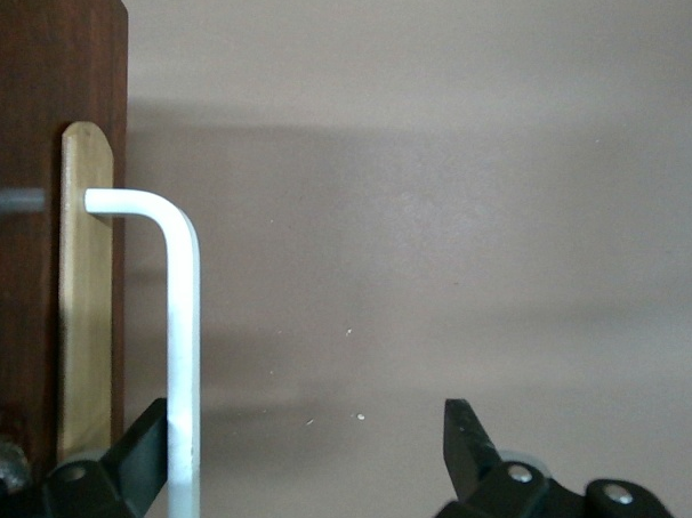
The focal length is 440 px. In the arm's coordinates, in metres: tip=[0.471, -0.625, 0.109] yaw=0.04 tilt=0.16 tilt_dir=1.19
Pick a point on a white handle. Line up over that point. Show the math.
White handle: at (115, 202)
Where the gripper would land: (314, 363)
Gap right in the picture ~ -0.059 m
Gap up in the picture ~ 0.078 m
Picture right, in the arm's axes = (cos(yaw), sin(yaw)) = (cos(0.04), sin(0.04)) = (0.999, 0.040)
Picture up, in the arm's axes = (-sin(yaw), cos(yaw)) = (-0.040, 0.999)
Move = gap right * picture right + gap up * picture up = -0.059 * (0.999, 0.040) + 0.078 * (-0.040, 0.999) = (-0.062, 0.076) m
New position = tip + move = (0.471, -0.625) + (-0.062, 0.076) = (0.409, -0.549) m
Length of the move = sqrt((-0.062)**2 + 0.076**2) = 0.098 m
Lined up already (within 0.02 m)? 0.098 >= 0.02, so no
